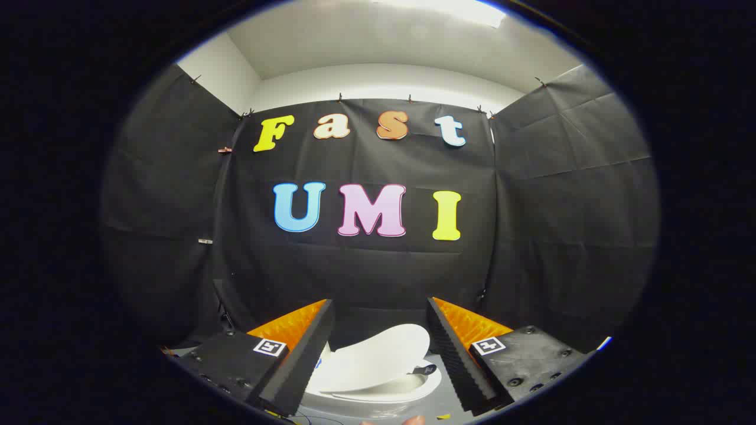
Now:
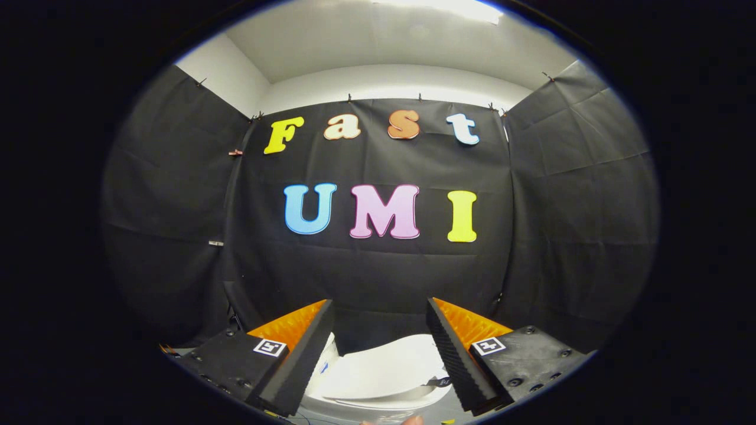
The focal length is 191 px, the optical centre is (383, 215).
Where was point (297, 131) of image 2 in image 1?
[287, 130]
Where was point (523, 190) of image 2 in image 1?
[507, 191]
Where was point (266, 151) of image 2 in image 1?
[255, 149]
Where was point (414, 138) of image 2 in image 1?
[402, 139]
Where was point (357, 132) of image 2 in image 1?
[346, 132]
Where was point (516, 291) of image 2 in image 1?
[499, 288]
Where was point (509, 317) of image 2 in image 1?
[493, 313]
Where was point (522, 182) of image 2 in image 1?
[506, 183]
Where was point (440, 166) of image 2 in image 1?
[426, 167]
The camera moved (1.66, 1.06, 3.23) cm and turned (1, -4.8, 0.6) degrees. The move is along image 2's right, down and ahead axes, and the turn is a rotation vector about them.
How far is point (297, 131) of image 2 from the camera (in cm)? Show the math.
Same point in image 1: (287, 130)
Lens distortion: too large to triangulate
Depth ≈ 106.9 cm
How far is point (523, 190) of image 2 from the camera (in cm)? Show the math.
Same point in image 1: (507, 191)
Lens distortion: too large to triangulate
Depth ≈ 90.8 cm
